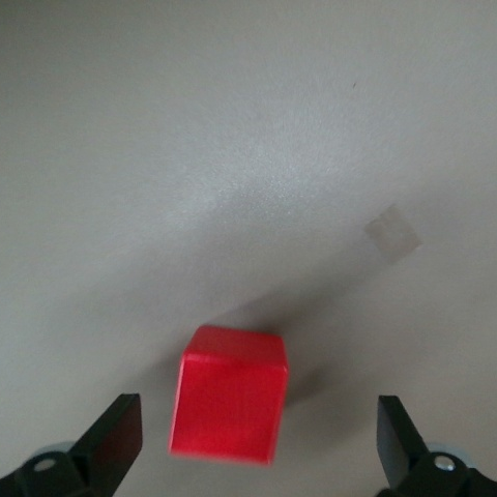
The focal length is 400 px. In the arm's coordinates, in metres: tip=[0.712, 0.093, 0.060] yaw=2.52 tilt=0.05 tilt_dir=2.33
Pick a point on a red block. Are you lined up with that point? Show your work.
Red block: pixel (233, 373)
Spot straight below the gripper: (261, 383)
Error right in the image ≈ -0.013 m
Error up in the image ≈ 0.006 m
Image right, in the arm's axes = (cos(yaw), sin(yaw)) = (cos(2.52), sin(2.52)) = (-0.813, 0.582)
Image up, in the arm's axes = (-sin(yaw), cos(yaw)) = (-0.582, -0.813)
Move = error right * image right + error up * image up = -0.013 * (-0.813, 0.582) + 0.006 * (-0.582, -0.813) = (0.007, -0.012) m
Goal = tip + move = (0.712, 0.093) + (0.007, -0.012) = (0.719, 0.081) m
Distance to move = sqrt(0.007^2 + (-0.012)^2) = 0.014 m
Lined up (within 0.02 m)? 0.014 < 0.02, so yes
